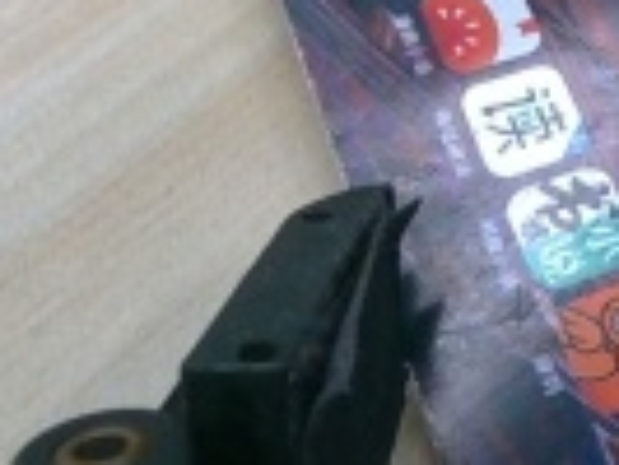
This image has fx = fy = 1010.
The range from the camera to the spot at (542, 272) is 10 centimeters.
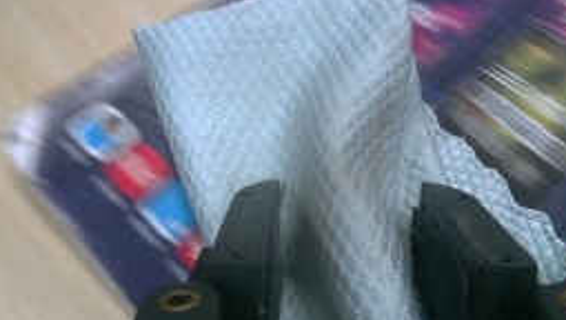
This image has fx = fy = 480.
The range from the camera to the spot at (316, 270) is 9 centimeters.
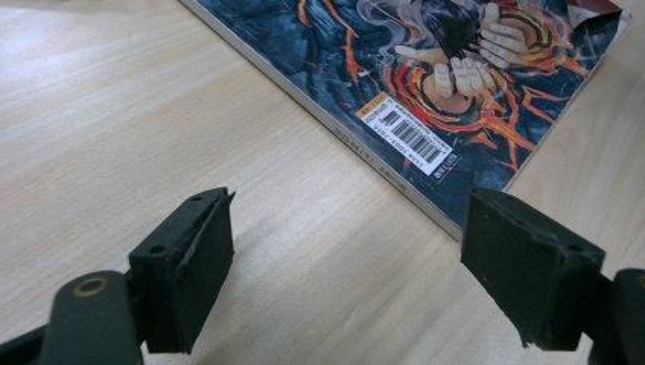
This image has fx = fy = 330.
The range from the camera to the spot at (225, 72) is 15 centimeters.
